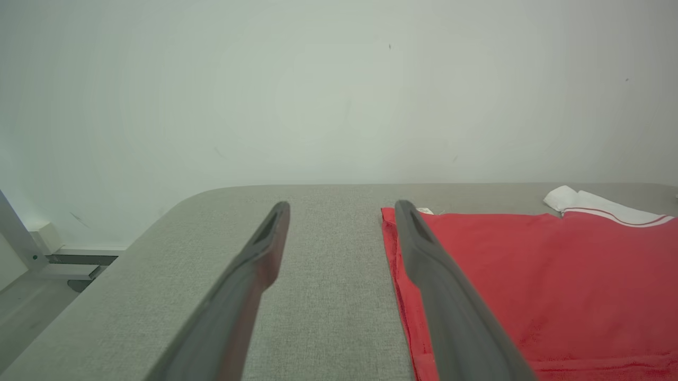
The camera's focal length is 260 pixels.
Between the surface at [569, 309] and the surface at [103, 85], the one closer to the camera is the surface at [569, 309].
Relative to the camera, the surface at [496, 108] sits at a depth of 59 cm.
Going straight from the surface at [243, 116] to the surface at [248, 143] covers 6 cm.
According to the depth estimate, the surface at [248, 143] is 62 cm from the camera.
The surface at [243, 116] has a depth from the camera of 59 cm.
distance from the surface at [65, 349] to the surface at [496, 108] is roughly 80 cm
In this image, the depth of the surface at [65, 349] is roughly 22 cm.
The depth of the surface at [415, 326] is 22 cm.
